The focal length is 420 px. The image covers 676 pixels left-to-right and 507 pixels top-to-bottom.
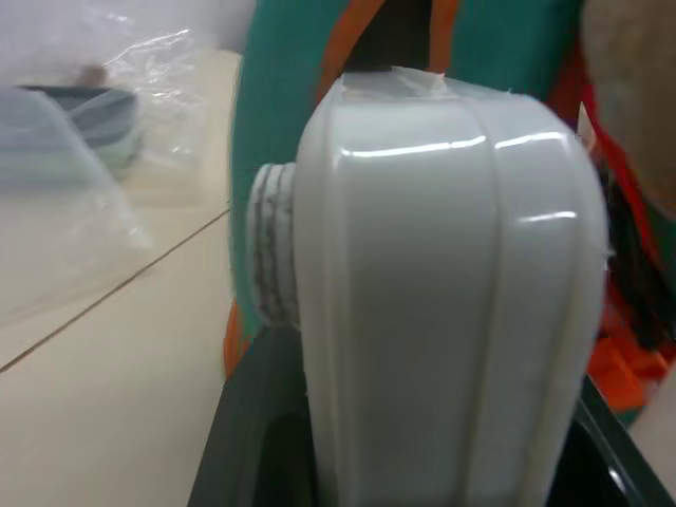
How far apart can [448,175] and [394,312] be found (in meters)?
0.02

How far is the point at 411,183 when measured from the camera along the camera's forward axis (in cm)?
5.8

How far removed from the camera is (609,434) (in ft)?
0.20

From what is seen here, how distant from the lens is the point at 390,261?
2.26 inches

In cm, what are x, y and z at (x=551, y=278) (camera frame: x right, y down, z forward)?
(3.0, 0.3, 5.7)

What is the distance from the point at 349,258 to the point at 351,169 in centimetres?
1.3

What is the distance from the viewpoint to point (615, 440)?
2.42 inches

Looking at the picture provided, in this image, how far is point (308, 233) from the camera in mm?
60

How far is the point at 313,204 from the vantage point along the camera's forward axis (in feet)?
0.20

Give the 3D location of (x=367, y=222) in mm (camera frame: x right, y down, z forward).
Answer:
(4, -4, 57)

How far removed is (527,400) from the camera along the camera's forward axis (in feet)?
0.20

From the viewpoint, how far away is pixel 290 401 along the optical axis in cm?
6.3

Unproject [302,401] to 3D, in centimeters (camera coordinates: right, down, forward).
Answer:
(-0.5, 2.2, 6.4)

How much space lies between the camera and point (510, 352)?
60 mm

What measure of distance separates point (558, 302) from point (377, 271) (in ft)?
0.09
